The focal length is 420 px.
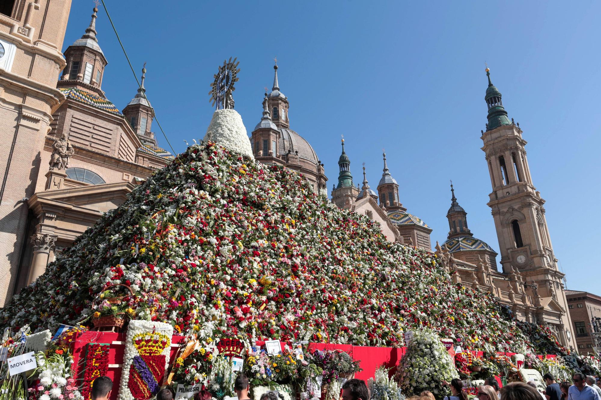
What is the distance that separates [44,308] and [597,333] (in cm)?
4352

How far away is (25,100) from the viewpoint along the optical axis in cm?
2086

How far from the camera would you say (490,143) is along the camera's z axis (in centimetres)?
6831

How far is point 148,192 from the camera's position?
12.6m

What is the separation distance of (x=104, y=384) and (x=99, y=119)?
26640 mm

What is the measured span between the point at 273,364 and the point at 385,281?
783cm

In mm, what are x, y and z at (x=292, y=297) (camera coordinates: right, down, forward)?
(-206, 2632, 11242)

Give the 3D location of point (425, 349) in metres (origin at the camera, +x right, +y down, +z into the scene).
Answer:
(3.15, 3.77, 10.53)

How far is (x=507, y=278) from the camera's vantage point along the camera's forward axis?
57.0 metres

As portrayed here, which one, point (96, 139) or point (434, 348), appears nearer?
point (434, 348)

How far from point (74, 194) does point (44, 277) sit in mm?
7114

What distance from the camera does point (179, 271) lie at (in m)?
9.46

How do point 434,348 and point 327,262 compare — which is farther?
point 327,262

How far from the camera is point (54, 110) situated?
73.8 ft

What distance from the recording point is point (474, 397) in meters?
8.29

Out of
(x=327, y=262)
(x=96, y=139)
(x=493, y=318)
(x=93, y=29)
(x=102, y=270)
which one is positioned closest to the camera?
(x=102, y=270)

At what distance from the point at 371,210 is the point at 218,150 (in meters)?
33.7

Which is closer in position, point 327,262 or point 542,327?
point 327,262

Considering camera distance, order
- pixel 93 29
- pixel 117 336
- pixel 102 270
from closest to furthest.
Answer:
1. pixel 117 336
2. pixel 102 270
3. pixel 93 29

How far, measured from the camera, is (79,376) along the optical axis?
6.75m

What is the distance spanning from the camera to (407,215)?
204 ft

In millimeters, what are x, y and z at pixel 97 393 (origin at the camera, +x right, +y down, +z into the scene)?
(-2391, 2290, 4938)

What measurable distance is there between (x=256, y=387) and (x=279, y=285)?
346 centimetres
